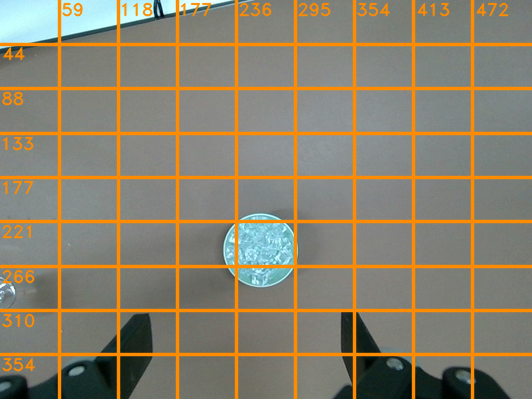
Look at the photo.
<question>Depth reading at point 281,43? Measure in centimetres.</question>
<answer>approx. 60.6cm</answer>
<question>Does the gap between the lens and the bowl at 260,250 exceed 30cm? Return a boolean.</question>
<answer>true</answer>
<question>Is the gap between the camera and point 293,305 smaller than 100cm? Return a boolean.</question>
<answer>true</answer>
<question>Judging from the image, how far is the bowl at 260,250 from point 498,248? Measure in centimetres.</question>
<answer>approx. 46.3cm</answer>
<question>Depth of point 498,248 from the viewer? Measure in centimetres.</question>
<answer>approx. 62.0cm</answer>
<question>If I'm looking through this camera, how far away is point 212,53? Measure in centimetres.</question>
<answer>approx. 61.0cm</answer>
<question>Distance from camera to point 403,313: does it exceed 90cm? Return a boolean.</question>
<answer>false</answer>
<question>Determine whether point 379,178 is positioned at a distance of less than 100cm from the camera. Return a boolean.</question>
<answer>true</answer>
